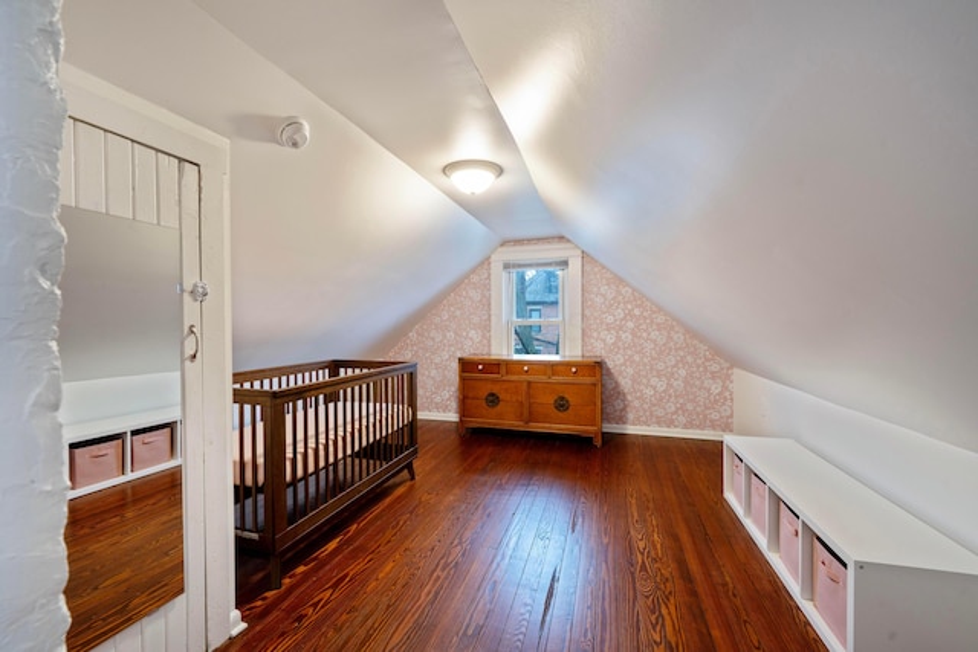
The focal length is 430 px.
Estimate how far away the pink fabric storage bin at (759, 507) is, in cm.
213.5
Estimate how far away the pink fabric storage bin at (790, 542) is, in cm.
180.5
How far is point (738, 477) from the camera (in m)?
2.469
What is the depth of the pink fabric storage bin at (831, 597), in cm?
147.1
